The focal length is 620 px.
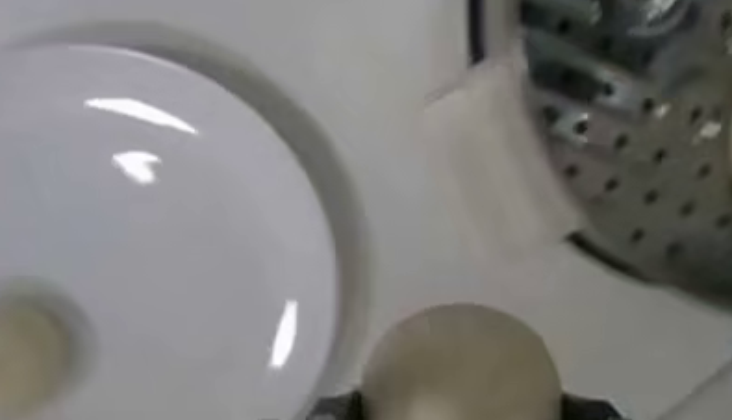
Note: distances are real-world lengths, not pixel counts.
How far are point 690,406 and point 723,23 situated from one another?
33.6 centimetres

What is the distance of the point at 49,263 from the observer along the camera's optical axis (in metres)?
0.45

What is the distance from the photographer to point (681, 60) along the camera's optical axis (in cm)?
32.6

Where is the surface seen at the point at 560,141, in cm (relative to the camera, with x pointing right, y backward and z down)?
(10.5, -32.6, -3.7)

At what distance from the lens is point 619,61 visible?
12.73 inches

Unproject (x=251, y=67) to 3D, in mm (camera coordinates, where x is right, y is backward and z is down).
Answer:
(-79, -454, -99)

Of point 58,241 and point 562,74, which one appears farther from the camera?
point 58,241

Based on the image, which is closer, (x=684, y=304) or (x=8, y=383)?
(x=8, y=383)

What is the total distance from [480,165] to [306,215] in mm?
192

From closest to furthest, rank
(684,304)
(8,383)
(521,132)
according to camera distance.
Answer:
(521,132) < (8,383) < (684,304)

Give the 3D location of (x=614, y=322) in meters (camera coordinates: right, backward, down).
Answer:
(0.209, -0.492, 0.095)

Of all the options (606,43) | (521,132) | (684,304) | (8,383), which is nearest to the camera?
(521,132)

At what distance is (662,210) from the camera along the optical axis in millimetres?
333

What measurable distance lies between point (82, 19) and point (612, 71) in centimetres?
34.5

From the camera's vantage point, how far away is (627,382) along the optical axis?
497mm

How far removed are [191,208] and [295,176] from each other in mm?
80

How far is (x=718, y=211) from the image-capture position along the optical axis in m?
0.34

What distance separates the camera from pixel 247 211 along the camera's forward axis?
1.485ft

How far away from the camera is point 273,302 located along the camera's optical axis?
0.46 m

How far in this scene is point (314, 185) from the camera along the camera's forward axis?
46.3 centimetres

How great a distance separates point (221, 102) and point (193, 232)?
9.5cm

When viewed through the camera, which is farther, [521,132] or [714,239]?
[714,239]

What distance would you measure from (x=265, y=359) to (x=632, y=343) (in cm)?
30.3
